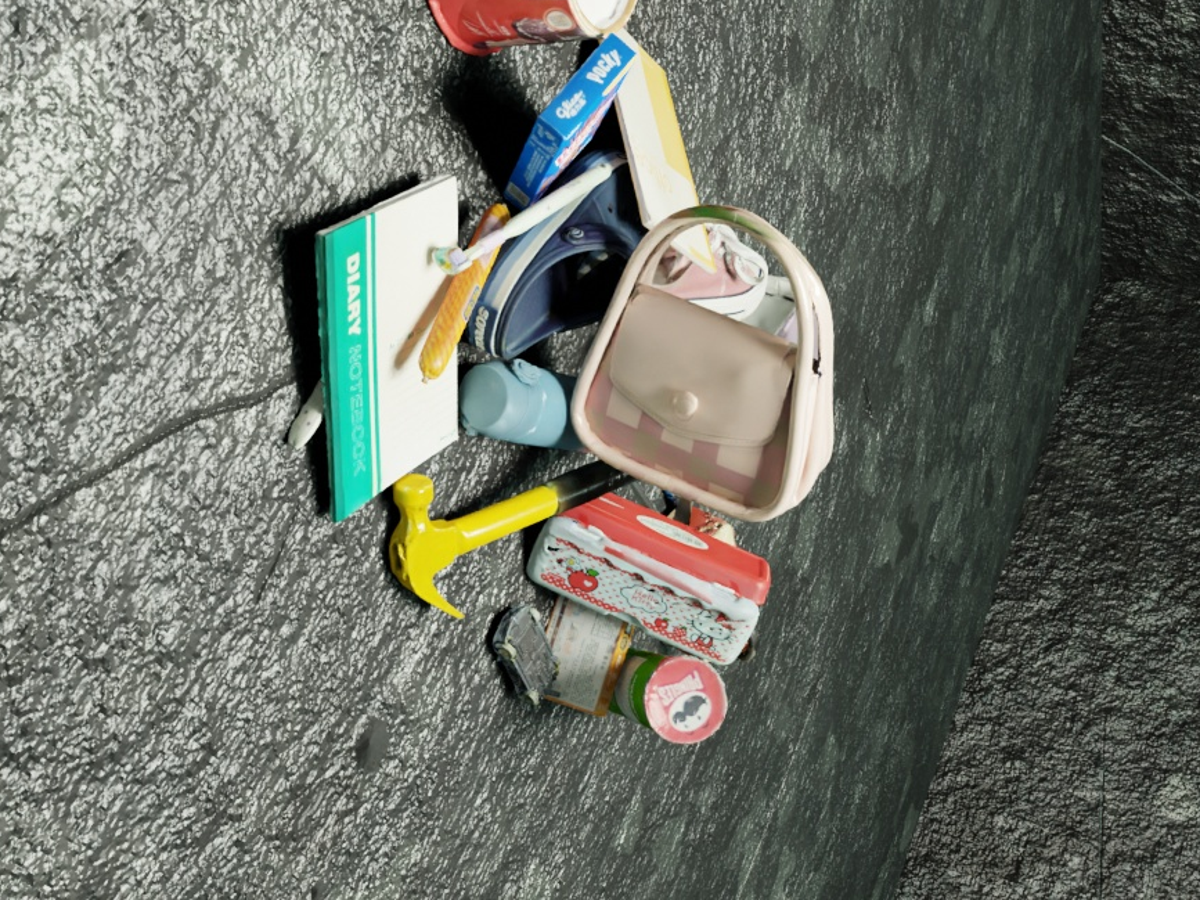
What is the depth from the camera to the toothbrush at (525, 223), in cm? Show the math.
Edges: (432, 263), (623, 162)
Real size parallel to the image plane ≈ 15.8 cm
Size in the image = √((623 − 432)² + (263 − 162)²) = 216 px
Focal length ≈ 1270 px
Distance from the camera = focal length × real size ÷ size in the image = 1270 × 15.8 ÷ 216 = 92.9 cm
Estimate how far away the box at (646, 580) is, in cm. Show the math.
Edges: (542, 528), (756, 624)
Real size parallel to the image plane ≈ 20.7 cm
Size in the image = √((756 − 542)² + (624 − 528)²) = 235 px
Distance from the camera = focal length × real size ÷ size in the image = 1270 × 20.7 ÷ 235 = 111.9 cm
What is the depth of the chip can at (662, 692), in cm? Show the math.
Edges: (611, 698), (728, 698)
Real size parallel to the image plane ≈ 10.6 cm
Size in the image = 728 − 611 = 117 px
Distance from the camera = focal length × real size ÷ size in the image = 1270 × 10.6 ÷ 117 = 115.1 cm
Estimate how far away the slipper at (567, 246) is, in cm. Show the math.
Edges: (617, 153), (512, 358)
Real size parallel to the image plane ≈ 18.2 cm
Size in the image = √((617 − 512)² + (358 − 153)²) = 230 px
Distance from the camera = focal length × real size ÷ size in the image = 1270 × 18.2 ÷ 230 = 100.5 cm
